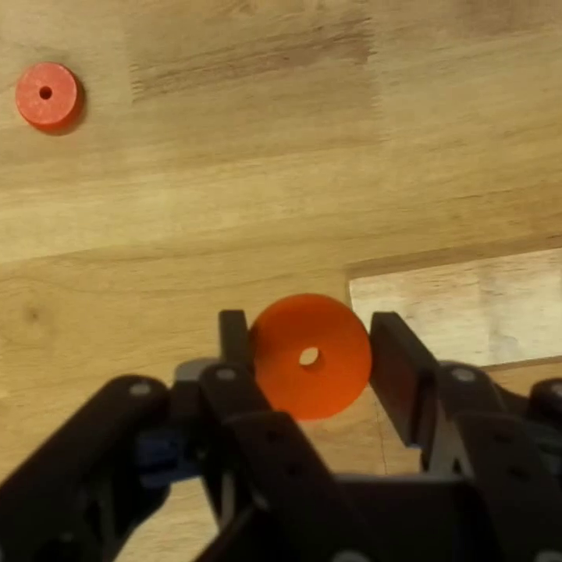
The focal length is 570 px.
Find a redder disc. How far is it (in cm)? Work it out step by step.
Pixel: (58, 109)
Edges: (49, 62), (49, 133)
Size in pixels = 133 − 62 = 71 px
Real size ≈ 3.9 cm
Distance = focal length × real size / size in pixels = 570 × 3.9 / 71 = 31.3 cm
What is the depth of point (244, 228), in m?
0.315
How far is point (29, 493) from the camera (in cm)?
8.9
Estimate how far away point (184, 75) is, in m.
0.321
